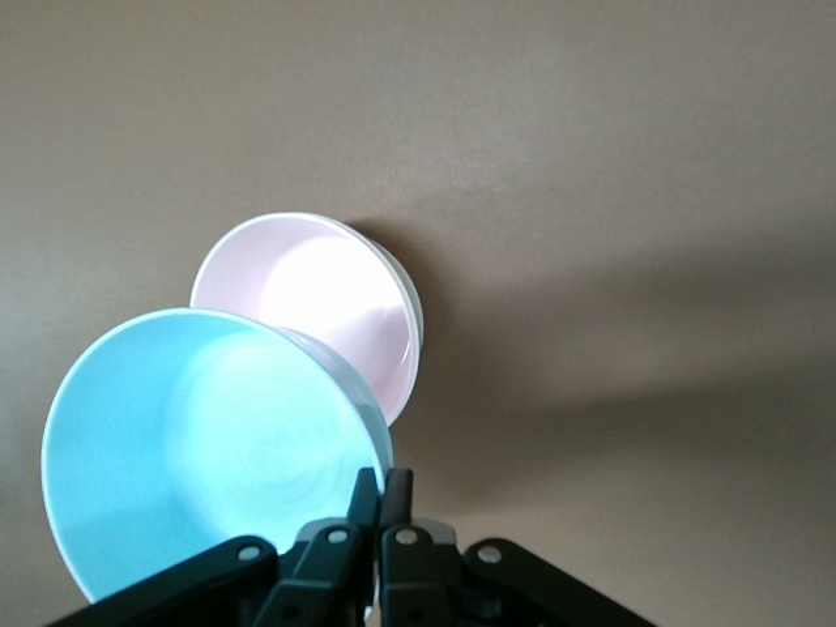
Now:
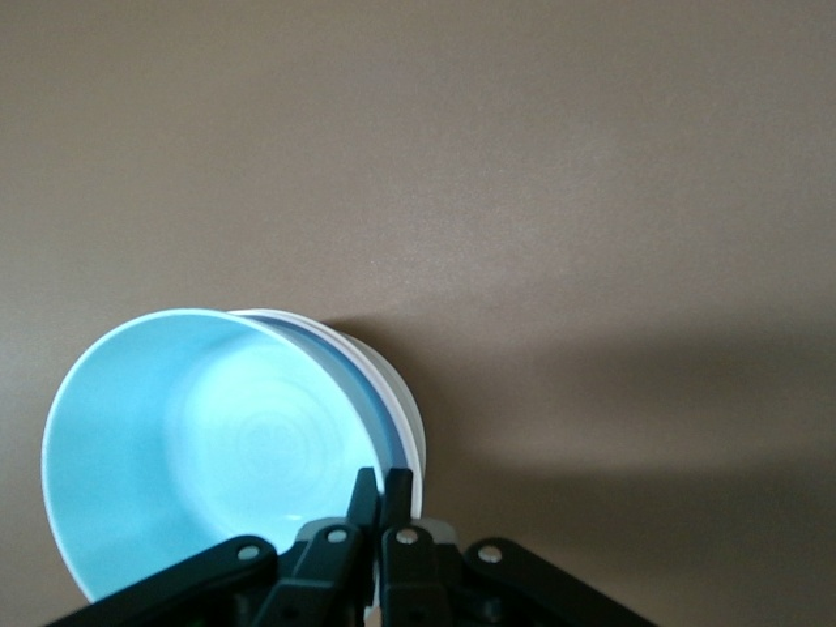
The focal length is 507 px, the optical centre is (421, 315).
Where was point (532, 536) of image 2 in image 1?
[509, 370]
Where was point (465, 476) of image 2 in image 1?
[456, 329]
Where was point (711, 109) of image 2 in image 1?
[640, 12]
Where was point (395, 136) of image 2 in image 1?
[383, 54]
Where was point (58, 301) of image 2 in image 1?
[113, 218]
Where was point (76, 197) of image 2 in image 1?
[116, 127]
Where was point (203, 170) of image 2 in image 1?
[223, 95]
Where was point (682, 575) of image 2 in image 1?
[621, 388]
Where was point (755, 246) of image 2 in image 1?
[675, 127]
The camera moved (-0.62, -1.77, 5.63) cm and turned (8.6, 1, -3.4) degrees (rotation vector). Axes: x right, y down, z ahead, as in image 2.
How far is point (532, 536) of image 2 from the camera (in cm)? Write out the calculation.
Match in image 1: (509, 370)
Lens distortion: small
With the camera's turn undone = (509, 370) rotated by (-8.6, -1, 3.4) degrees = (497, 454)
Disparity in y = 454 - 536 = -82 px
Pixels from centre = 454 - 315 = 139 px
Depth = (focal length · move down - pixels from centre · move ahead) / disparity = (507 · (-1.77) - 139 · 5.63) / (-82) = (-897.39 - 782.57) / (-82) = -1679.96 / (-82) = 20.5 cm
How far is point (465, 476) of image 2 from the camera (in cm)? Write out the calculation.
Match in image 1: (456, 329)
Lens distortion: small
With the camera's turn undone = (456, 329) rotated by (-8.6, -1, 3.4) degrees = (444, 408)
Disparity in y = 408 - 476 = -68 px
Pixels from centre = 408 - 315 = 93 px
Depth = (focal length · move down - pixels from centre · move ahead) / disparity = (507 · (-1.77) - 93 · 5.63) / (-68) = (-897.39 - 523.59) / (-68) = -1420.98 / (-68) = 20.9 cm
